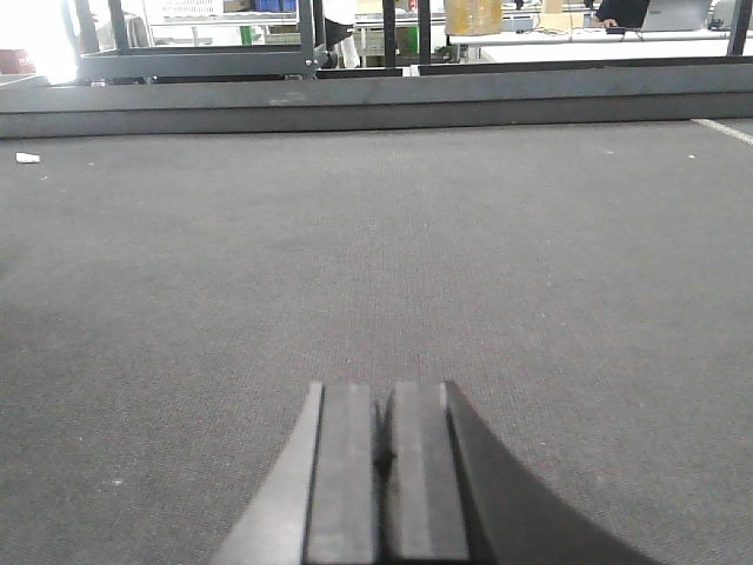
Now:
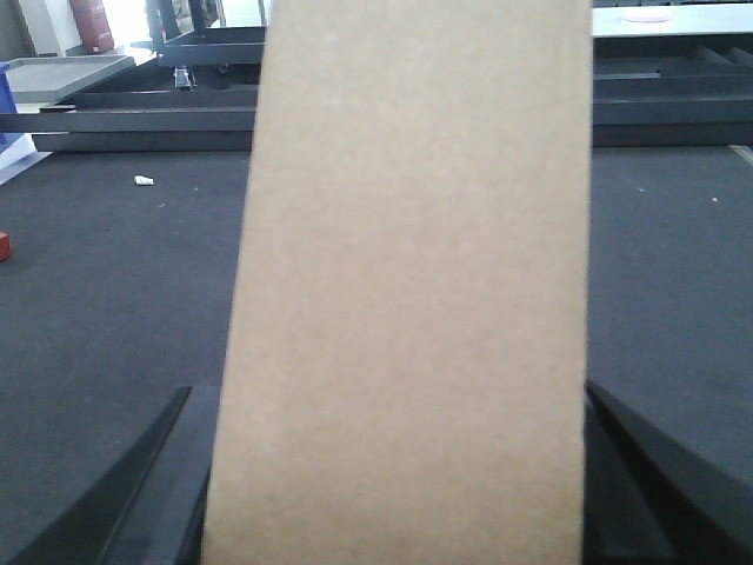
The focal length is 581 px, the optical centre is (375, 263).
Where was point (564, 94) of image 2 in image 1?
out of view
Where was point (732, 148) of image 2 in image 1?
[695, 121]
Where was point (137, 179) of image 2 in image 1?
[19, 157]
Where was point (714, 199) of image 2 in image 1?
[691, 156]
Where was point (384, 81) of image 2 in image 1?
out of view
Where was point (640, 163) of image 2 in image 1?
[602, 133]
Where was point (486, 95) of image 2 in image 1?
out of view
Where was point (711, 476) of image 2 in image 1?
on the gripper
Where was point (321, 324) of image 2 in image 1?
out of view
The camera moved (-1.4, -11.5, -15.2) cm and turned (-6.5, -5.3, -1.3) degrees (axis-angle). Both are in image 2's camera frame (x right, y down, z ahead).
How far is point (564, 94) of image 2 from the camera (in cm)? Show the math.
Same point in image 1: out of view, so can't triangulate
Estimated depth ≈ 8.4 cm
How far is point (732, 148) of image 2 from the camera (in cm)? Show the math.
Same point in image 1: (695, 121)
Lens distortion: small
Without the rotation = (695, 121) rotated by (6.5, 5.3, 1.3) degrees = (787, 47)
Parallax in y = 47 − 148 = -101 px
Pixels from centre = 47 − 263 = -216 px
Depth = (focal length × move down − pixels from centre × move ahead) / parallax = (581 × (-11.5) − (-216) × (-15.2)) / (-101) = (-6681.5 − 3283.2) / (-101) = -9964.7 / (-101) = 98.7 cm
